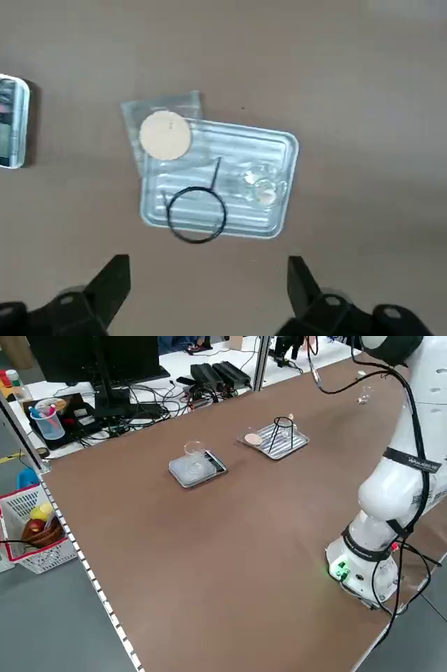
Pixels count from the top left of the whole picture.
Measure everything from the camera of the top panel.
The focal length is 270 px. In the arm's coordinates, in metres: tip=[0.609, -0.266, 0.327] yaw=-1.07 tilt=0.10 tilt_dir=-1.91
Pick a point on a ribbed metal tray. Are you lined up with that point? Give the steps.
Ribbed metal tray: at (276, 151)
Spot straight below the gripper: (210, 163)
Error right in the picture ≈ 0.115 m
Error up in the picture ≈ 0.023 m
Picture right, in the arm's axes = (cos(yaw), sin(yaw)) = (cos(-1.07), sin(-1.07)) = (0.480, -0.877)
Picture up, in the arm's axes = (-sin(yaw), cos(yaw)) = (0.877, 0.480)
Move = error right * picture right + error up * picture up = 0.115 * (0.480, -0.877) + 0.023 * (0.877, 0.480) = (0.075, -0.090) m
Target = tip + move = (0.609, -0.266) + (0.075, -0.090) = (0.684, -0.356) m
Length of the move = sqrt(0.075^2 + (-0.090)^2) = 0.117 m
Lined up (within 0.02 m)? 0.117 >= 0.02, so no
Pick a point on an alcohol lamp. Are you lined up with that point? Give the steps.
Alcohol lamp: at (260, 184)
Spot straight below the gripper: (210, 163)
Error right in the picture ≈ 0.087 m
Error up in the picture ≈ -0.039 m
Picture right, in the arm's axes = (cos(yaw), sin(yaw)) = (cos(-1.07), sin(-1.07)) = (0.480, -0.877)
Picture up, in the arm's axes = (-sin(yaw), cos(yaw)) = (0.877, 0.480)
Move = error right * picture right + error up * picture up = 0.087 * (0.480, -0.877) + (-0.039) * (0.877, 0.480) = (0.008, -0.095) m
Target = tip + move = (0.609, -0.266) + (0.008, -0.095) = (0.617, -0.361) m
Length of the move = sqrt(0.008^2 + (-0.095)^2) = 0.095 m
Lined up (within 0.02 m)? 0.095 >= 0.02, so no
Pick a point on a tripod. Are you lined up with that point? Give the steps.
Tripod: at (196, 213)
Spot straight below the gripper: (210, 163)
Error right in the picture ≈ -0.029 m
Error up in the picture ≈ -0.091 m
Picture right, in the arm's axes = (cos(yaw), sin(yaw)) = (cos(-1.07), sin(-1.07)) = (0.480, -0.877)
Picture up, in the arm's axes = (-sin(yaw), cos(yaw)) = (0.877, 0.480)
Move = error right * picture right + error up * picture up = -0.029 * (0.480, -0.877) + (-0.091) * (0.877, 0.480) = (-0.094, -0.018) m
Target = tip + move = (0.609, -0.266) + (-0.094, -0.018) = (0.515, -0.284) m
Length of the move = sqrt((-0.094)^2 + (-0.018)^2) = 0.096 m
Lined up (within 0.02 m)? 0.096 >= 0.02, so no
